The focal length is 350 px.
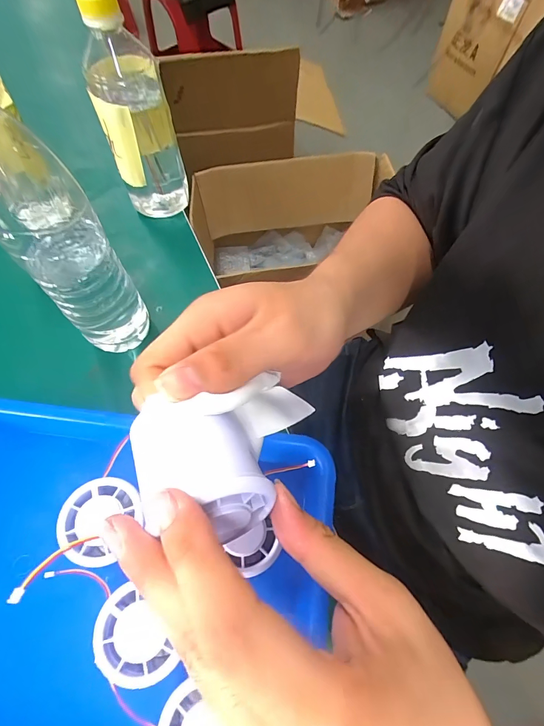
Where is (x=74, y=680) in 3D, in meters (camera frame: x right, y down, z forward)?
(-0.150, 0.241, 0.245)

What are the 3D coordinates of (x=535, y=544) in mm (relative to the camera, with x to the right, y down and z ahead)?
(178, 124, 225)

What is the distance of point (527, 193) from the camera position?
223mm

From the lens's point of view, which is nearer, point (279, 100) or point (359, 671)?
point (359, 671)

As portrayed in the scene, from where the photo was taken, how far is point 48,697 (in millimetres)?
235

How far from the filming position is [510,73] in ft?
0.775

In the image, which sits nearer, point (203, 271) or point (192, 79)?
point (203, 271)

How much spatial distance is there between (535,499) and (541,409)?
6.0 centimetres

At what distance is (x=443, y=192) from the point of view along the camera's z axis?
11.11 inches

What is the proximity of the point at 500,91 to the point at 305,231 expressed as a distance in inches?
37.81

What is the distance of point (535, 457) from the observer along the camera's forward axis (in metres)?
0.229

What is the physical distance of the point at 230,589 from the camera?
9.7 centimetres

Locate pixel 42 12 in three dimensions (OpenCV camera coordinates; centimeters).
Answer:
(-39.7, -59.8, 65.5)

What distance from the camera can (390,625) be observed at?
0.403 feet

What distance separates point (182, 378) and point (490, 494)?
0.820ft

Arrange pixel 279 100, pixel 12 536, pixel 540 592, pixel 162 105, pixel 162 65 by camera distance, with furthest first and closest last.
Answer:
pixel 279 100
pixel 162 65
pixel 162 105
pixel 12 536
pixel 540 592

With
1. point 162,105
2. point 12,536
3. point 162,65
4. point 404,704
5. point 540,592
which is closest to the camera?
point 404,704

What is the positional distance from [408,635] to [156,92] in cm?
46.8

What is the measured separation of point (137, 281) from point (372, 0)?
2600 millimetres

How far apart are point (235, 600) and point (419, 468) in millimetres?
243

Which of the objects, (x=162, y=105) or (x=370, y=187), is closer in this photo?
(x=162, y=105)

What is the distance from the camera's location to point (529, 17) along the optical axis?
51.61 inches

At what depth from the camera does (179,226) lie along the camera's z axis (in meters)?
0.432
